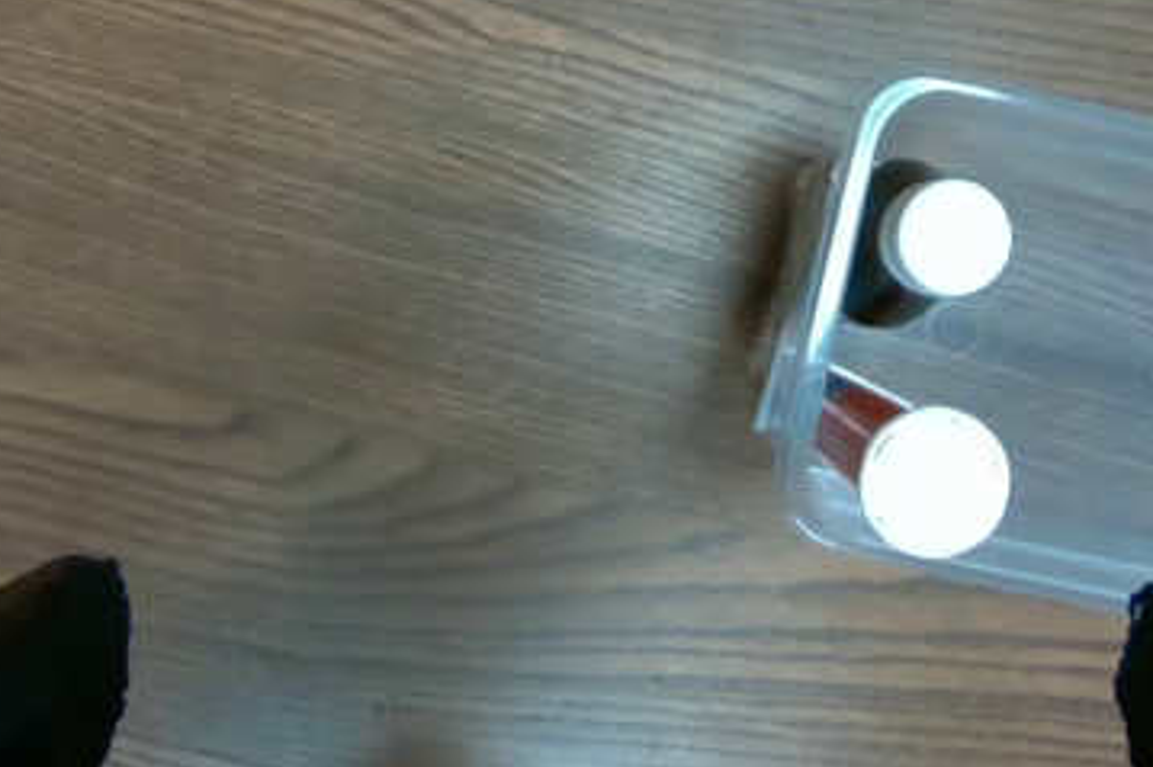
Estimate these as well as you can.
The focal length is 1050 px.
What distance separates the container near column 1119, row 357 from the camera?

38.3 cm.

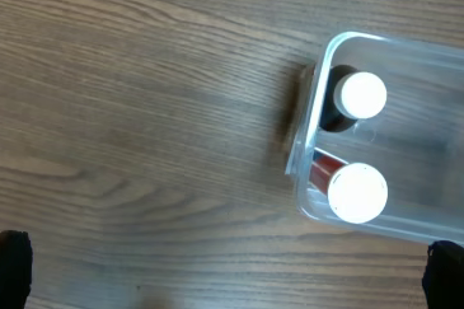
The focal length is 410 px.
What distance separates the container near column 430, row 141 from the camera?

37.9 cm.

